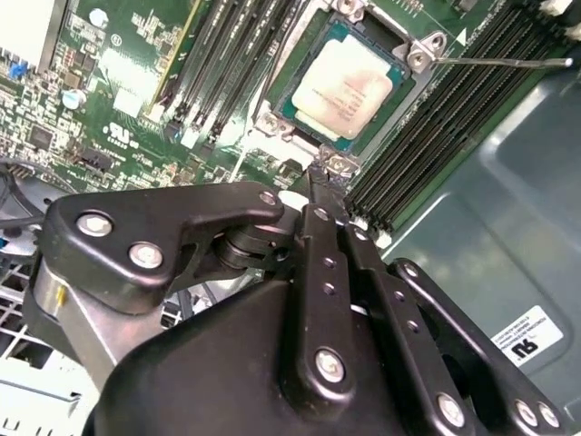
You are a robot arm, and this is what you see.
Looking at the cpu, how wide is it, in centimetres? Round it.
4 cm
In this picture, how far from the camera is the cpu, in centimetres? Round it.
19 cm
